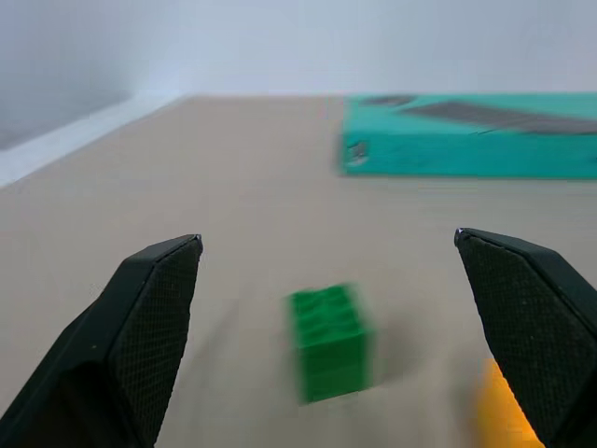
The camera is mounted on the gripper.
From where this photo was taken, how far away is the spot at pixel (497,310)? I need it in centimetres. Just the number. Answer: 8.1
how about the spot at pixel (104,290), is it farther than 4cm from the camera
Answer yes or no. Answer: yes
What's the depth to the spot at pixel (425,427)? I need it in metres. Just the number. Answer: 0.128
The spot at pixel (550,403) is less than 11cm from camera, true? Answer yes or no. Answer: yes
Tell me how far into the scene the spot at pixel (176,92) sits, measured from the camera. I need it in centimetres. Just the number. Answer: 64.4
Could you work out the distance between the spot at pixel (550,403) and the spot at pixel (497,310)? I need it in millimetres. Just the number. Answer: 21
